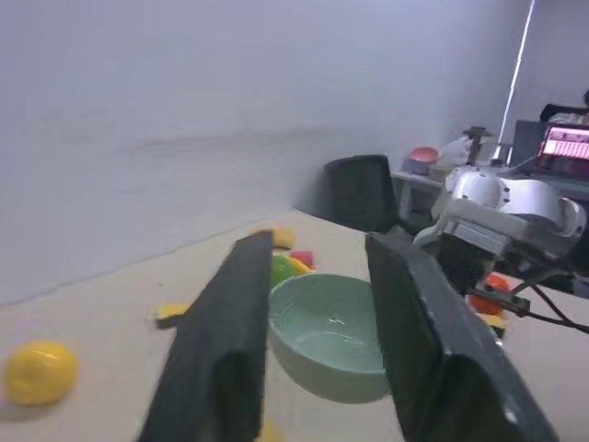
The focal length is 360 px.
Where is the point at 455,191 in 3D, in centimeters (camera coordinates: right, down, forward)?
(13.9, -2.7, 31.3)

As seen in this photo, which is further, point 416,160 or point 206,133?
point 416,160

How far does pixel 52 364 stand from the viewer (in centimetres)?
40.1

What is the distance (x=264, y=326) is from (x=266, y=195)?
2.909ft

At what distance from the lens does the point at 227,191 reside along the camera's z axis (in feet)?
2.83

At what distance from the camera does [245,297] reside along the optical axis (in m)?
0.07

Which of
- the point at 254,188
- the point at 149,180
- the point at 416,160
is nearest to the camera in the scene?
the point at 149,180

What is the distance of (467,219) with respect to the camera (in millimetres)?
294

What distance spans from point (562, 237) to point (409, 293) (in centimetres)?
32.3

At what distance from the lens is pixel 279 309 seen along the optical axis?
294 mm

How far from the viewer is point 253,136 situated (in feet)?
2.86

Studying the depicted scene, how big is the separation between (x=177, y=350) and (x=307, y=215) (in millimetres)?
984

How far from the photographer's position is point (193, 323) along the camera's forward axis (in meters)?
0.06

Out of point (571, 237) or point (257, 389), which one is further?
point (571, 237)

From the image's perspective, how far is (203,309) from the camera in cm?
6.5

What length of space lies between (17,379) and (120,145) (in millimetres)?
415

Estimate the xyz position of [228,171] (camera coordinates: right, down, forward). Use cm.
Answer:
(-15.3, -11.9, 85.2)

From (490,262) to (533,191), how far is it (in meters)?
0.08

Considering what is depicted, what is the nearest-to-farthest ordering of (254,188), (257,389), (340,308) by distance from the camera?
1. (257,389)
2. (340,308)
3. (254,188)

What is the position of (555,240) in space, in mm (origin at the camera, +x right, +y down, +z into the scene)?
(227, 16, 312)

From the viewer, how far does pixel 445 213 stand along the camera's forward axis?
302 millimetres

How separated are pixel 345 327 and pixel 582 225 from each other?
228mm

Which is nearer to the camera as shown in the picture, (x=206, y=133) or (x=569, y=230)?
(x=569, y=230)
